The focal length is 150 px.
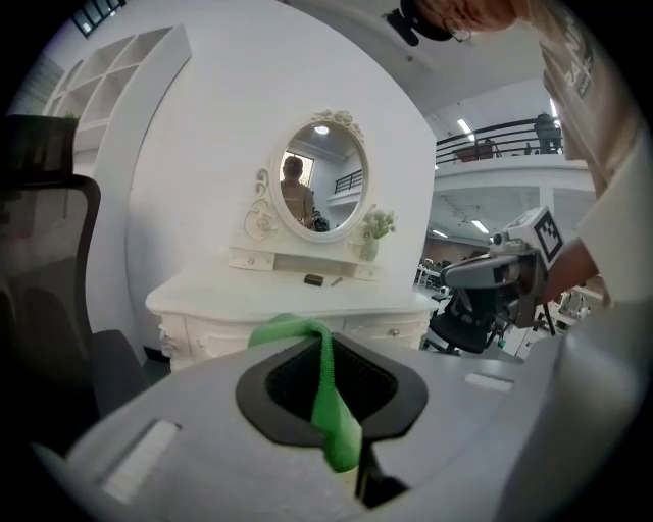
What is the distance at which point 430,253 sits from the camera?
582.9 cm

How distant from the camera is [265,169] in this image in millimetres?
596

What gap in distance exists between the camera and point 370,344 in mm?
86

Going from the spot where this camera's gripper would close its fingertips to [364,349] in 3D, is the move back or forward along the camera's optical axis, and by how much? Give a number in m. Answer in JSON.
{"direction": "back", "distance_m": 0.030}

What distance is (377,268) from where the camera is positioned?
0.79 metres

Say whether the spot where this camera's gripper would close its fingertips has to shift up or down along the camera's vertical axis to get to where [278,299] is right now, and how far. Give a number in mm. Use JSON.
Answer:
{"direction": "down", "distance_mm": 53}

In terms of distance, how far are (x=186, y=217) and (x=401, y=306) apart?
0.95 m

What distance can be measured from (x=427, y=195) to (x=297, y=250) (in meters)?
1.10

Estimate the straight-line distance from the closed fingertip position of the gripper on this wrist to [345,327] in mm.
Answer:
360

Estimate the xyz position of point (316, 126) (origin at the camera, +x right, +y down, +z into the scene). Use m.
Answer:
(-0.040, -0.670, 0.639)

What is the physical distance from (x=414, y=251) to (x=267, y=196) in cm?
106.4

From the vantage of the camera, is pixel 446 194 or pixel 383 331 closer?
pixel 383 331

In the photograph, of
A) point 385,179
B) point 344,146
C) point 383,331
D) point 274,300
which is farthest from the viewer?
point 385,179

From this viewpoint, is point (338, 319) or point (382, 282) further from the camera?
point (382, 282)

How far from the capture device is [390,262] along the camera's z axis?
960 millimetres

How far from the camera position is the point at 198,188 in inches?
20.73

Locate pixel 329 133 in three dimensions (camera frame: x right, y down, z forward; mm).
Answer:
(22, -663, 677)

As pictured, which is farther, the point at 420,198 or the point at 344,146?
the point at 420,198

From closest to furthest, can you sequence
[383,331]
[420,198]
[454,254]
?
1. [383,331]
2. [420,198]
3. [454,254]

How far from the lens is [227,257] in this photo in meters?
0.52

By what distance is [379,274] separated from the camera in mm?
804

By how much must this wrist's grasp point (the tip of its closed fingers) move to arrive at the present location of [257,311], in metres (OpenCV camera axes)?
(-0.153, 0.062, 0.198)

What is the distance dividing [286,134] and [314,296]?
0.72 meters

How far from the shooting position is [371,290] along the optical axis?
61.7 cm

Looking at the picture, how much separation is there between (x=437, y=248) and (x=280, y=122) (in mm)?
7265

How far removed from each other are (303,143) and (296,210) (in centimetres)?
34.5

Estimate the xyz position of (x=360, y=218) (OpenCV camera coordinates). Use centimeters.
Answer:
(19.8, -22.1, 82.0)
